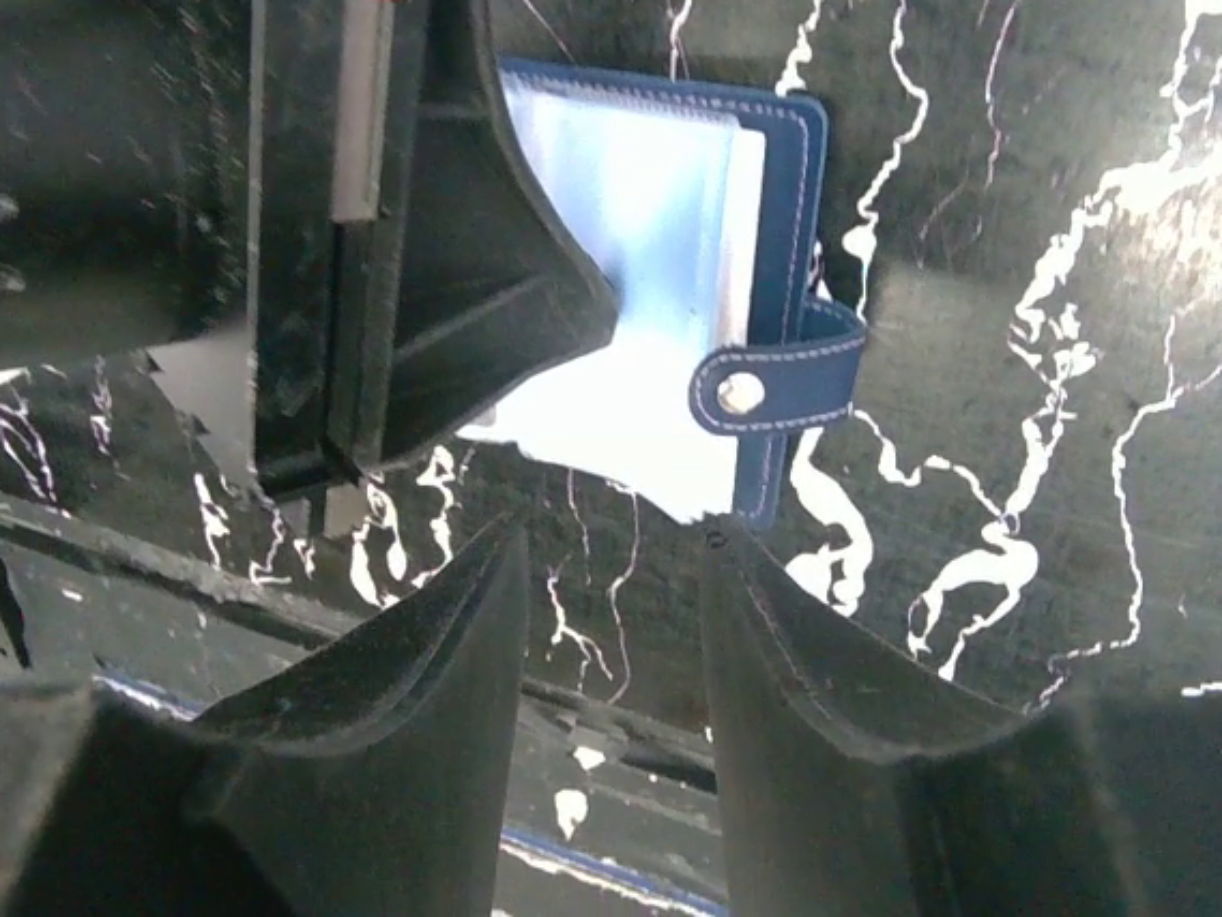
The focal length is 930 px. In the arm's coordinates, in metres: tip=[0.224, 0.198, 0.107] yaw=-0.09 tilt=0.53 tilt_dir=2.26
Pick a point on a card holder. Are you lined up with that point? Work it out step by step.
Card holder: pixel (776, 385)
Spot straight below the gripper: (688, 414)
Gap right in the image ≈ 0.015 m
Gap up in the image ≈ 0.004 m
Image right, in the arm's axes = (cos(yaw), sin(yaw)) = (cos(-0.09), sin(-0.09)) = (0.996, -0.090)
Image up, in the arm's axes = (-sin(yaw), cos(yaw)) = (0.090, 0.996)
Move = gap right · image right + gap up · image up = 0.015 · (0.996, -0.090) + 0.004 · (0.090, 0.996) = (0.015, 0.003) m
New position = tip + move = (0.224, 0.198) + (0.015, 0.003) = (0.239, 0.201) m
Distance to move = √(0.015² + 0.003²) = 0.015 m
Lined up (within 0.02 m)? 0.015 < 0.02, so yes
